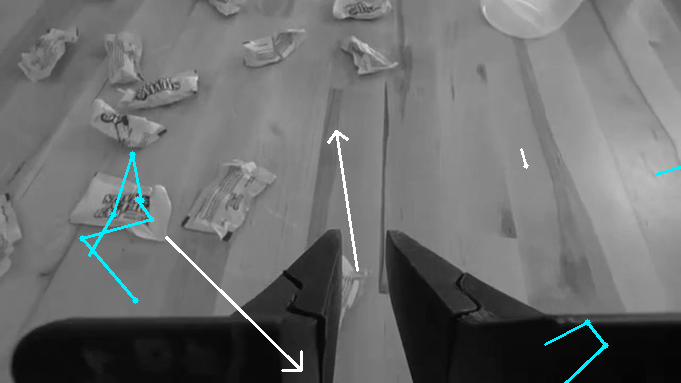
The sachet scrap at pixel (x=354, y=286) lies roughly 9.2 centimeters from the fingertips.
